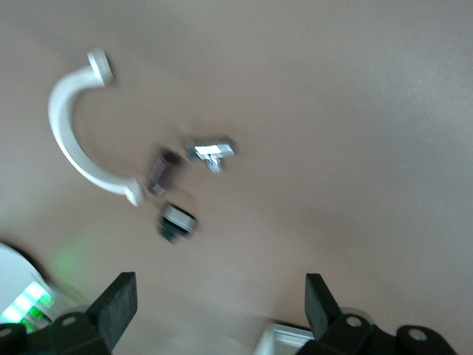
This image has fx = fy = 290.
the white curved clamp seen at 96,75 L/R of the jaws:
Left
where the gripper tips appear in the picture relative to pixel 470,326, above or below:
Above
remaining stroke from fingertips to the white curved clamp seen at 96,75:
6.9 in
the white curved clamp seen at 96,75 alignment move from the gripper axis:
Left by 6.0 in, then up by 6.6 in
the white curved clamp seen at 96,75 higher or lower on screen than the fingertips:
Higher
